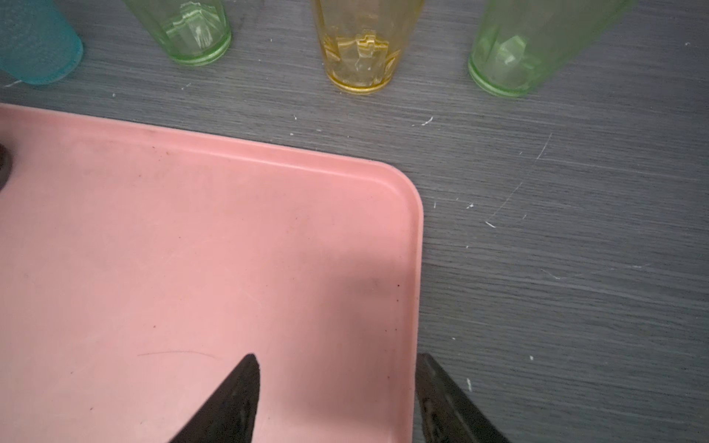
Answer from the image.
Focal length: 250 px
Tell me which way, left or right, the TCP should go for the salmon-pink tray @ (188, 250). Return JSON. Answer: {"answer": "left"}
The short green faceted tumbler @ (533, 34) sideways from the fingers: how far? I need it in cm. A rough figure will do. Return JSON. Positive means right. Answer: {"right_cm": 13}
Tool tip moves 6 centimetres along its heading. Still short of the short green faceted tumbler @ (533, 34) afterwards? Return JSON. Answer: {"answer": true}
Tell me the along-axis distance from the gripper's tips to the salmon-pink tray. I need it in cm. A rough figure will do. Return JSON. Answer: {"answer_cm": 8}
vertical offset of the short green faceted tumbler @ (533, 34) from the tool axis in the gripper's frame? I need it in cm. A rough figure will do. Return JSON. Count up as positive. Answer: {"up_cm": 12}
